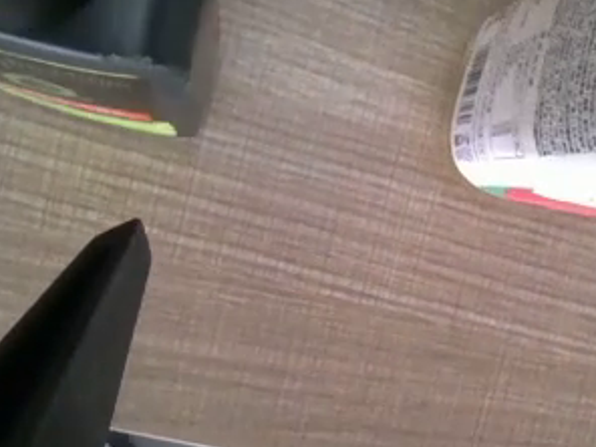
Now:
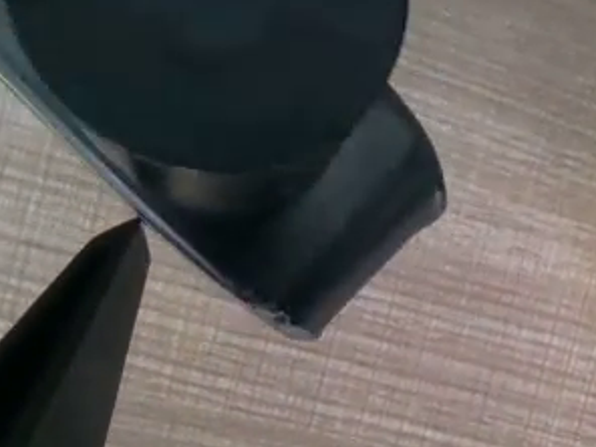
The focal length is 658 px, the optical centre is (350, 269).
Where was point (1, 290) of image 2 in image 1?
out of view
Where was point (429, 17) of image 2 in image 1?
out of view
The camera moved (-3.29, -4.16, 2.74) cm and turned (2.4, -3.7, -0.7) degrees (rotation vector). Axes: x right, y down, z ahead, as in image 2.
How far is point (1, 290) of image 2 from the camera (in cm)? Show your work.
Match in image 1: out of view, so can't triangulate
Estimated depth ≈ 17.9 cm
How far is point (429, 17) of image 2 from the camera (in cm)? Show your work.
Match in image 1: out of view, so can't triangulate
Estimated depth ≈ 19.5 cm
